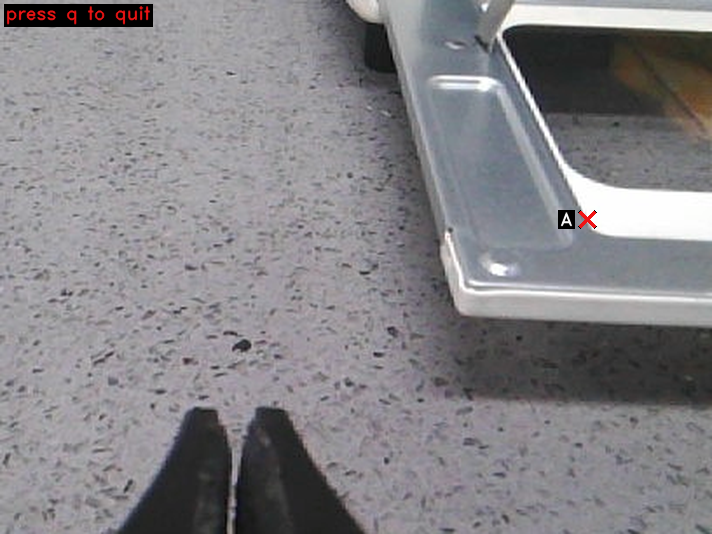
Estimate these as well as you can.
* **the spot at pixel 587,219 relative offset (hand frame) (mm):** right: 70, then up: 14, then forward: 62
